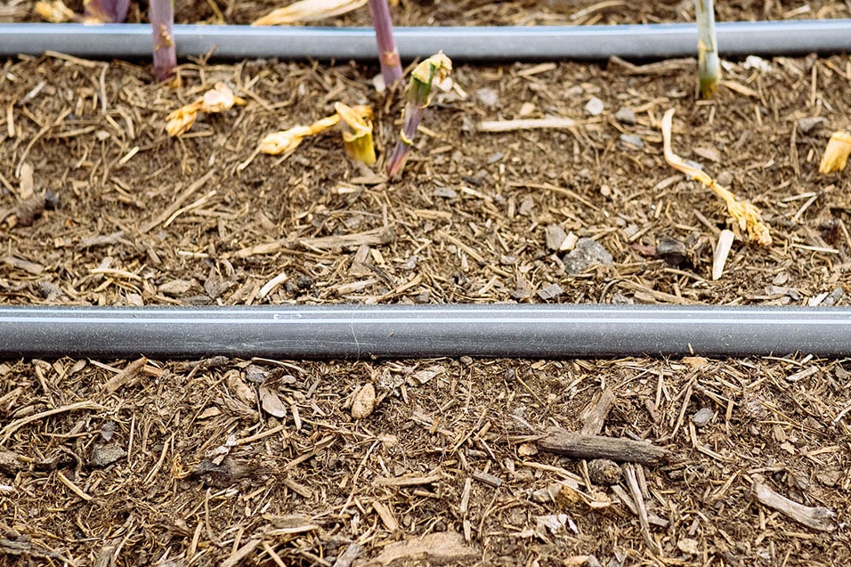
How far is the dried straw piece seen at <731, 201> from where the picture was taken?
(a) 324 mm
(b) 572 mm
b
